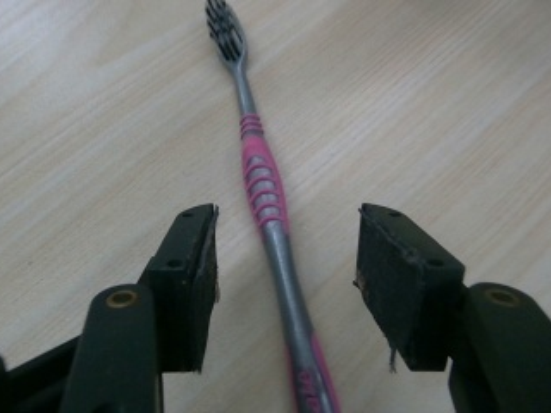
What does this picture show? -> The picture shows a toothbrush lying on a pale wood-grain surface between the open black jaws of a gripper.
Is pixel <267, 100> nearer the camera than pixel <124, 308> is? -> No.
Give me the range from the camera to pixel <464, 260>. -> Roughly 13.0 centimetres.
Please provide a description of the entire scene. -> A toothbrush with a grey and pink handle lies on a light surface with a wood-grain pattern. Its head points towards the top of the picture. Two black gripper jaws extend into view from the lower left and lower right, one on either side of the handle.
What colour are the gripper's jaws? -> Black.
